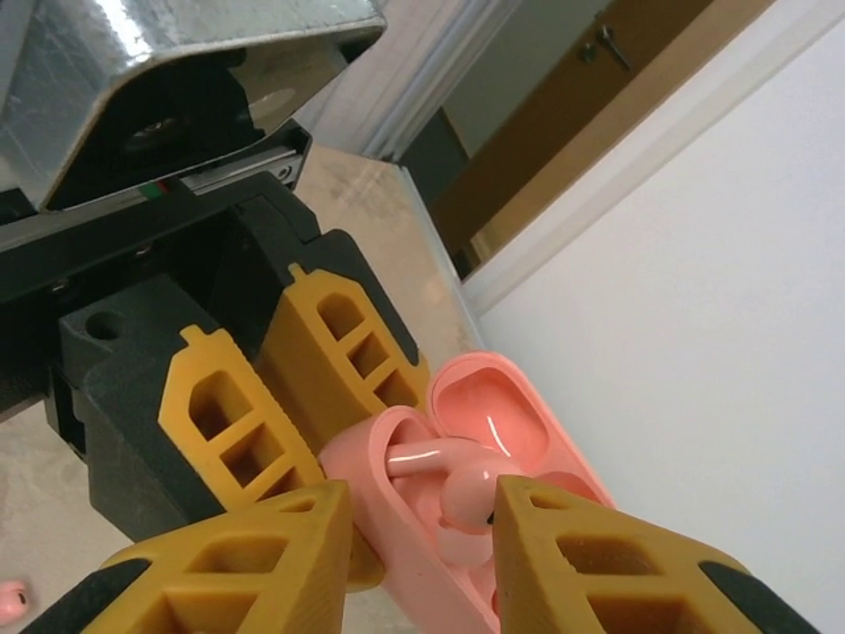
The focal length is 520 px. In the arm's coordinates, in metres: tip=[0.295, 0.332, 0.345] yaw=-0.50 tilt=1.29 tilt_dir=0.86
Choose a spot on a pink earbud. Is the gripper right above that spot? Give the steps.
Pink earbud: at (473, 468)
Where the gripper would land: (402, 513)
Error right in the picture: about 0.007 m
Error up in the picture: about 0.005 m
Picture right, in the arm's axes = (cos(yaw), sin(yaw)) = (cos(-0.50), sin(-0.50)) = (0.878, -0.479)
Picture up, in the arm's axes = (-sin(yaw), cos(yaw)) = (0.479, 0.878)
Move = error right * picture right + error up * picture up = 0.007 * (0.878, -0.479) + 0.005 * (0.479, 0.878) = (0.009, 0.001) m
Goal = tip + move = (0.295, 0.332) + (0.009, 0.001) = (0.304, 0.333) m
Distance to move = sqrt(0.009^2 + 0.001^2) = 0.009 m
Lined up (within 0.02 m)? 0.009 < 0.02, so yes
